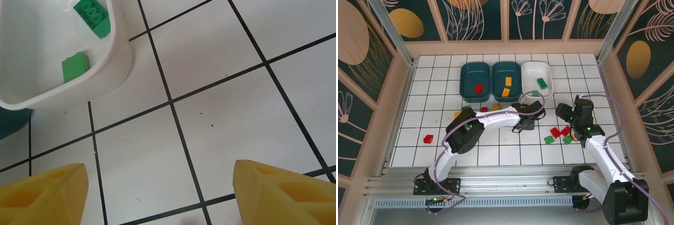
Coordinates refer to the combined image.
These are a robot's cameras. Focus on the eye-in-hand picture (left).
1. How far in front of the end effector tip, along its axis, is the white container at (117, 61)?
6.0 in
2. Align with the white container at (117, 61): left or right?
left
